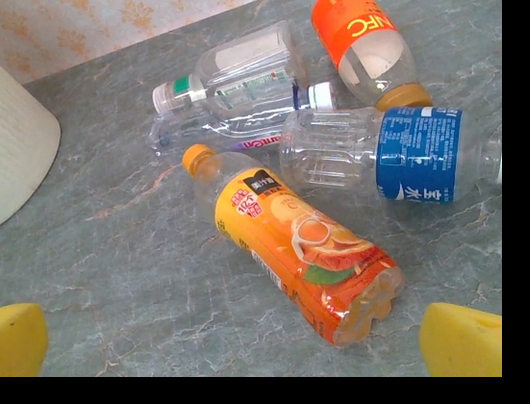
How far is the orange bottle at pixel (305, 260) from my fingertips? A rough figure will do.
Approx. 140mm.

